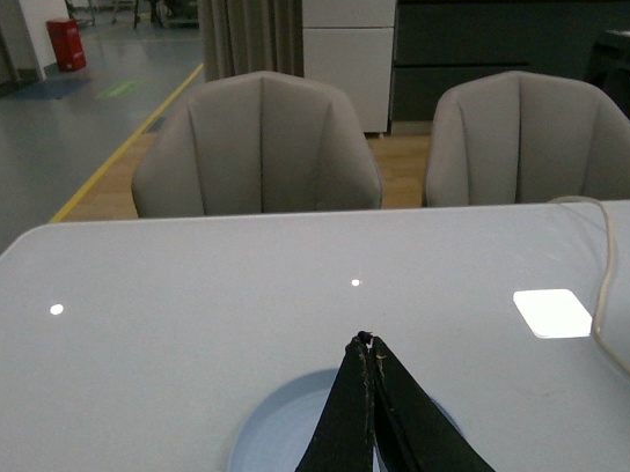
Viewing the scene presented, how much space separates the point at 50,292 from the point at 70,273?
44 mm

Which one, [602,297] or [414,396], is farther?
[602,297]

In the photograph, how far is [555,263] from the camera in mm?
646

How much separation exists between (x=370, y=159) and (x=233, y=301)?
435 millimetres

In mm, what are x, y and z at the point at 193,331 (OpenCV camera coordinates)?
(-142, 112, 540)

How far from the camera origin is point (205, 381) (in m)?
0.474

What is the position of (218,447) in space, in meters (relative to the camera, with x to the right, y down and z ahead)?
(-0.086, 0.188, 0.407)

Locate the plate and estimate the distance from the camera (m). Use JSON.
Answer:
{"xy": [279, 452], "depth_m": 0.398}

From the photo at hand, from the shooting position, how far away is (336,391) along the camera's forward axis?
0.079m

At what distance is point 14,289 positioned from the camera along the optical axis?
0.613 metres

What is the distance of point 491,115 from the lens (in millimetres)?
944

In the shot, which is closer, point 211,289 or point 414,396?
point 414,396

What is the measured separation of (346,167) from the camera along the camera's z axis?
88.6 cm

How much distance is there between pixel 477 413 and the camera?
0.435 meters

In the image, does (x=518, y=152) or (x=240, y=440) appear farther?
(x=518, y=152)

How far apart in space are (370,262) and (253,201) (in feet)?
1.336

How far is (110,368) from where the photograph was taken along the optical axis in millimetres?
493

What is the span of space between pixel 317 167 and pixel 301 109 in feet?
0.396
